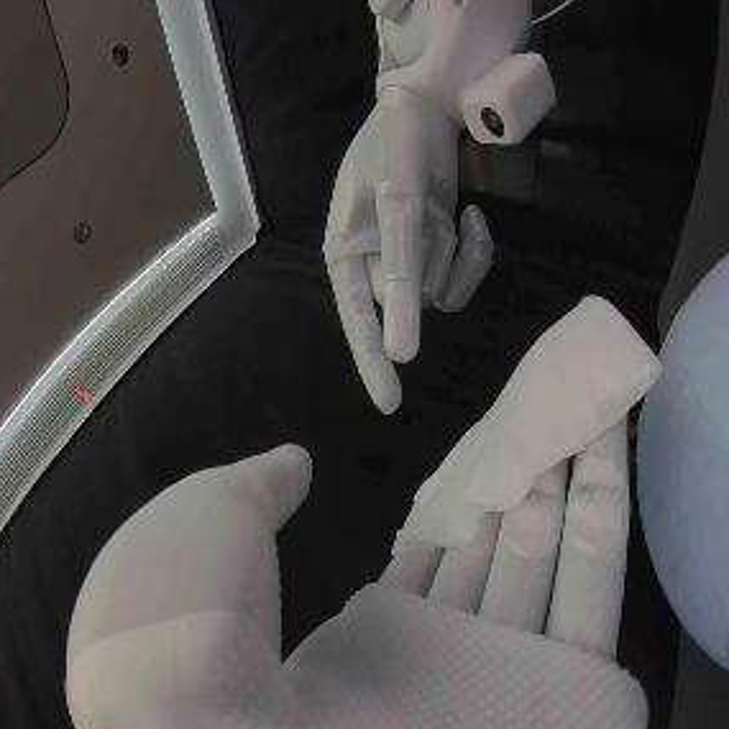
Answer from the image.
Question: In this photo, does the spot at (x=134, y=129) lie less than 50cm from the point the shot was taken from? Write 1 for yes and 0 for no.
Answer: 0

Question: which is nearer, the spot at (x=177, y=175) or the spot at (x=88, y=410)
Answer: the spot at (x=88, y=410)

Question: Kindly provide the distance between the spot at (x=134, y=129) and the spot at (x=318, y=185).
Answer: 75.4cm

Question: Need depth of the spot at (x=111, y=321) from the camera.
Answer: 110.8cm

Question: The spot at (x=113, y=287) or the spot at (x=49, y=274), which one's closer?
Answer: the spot at (x=49, y=274)

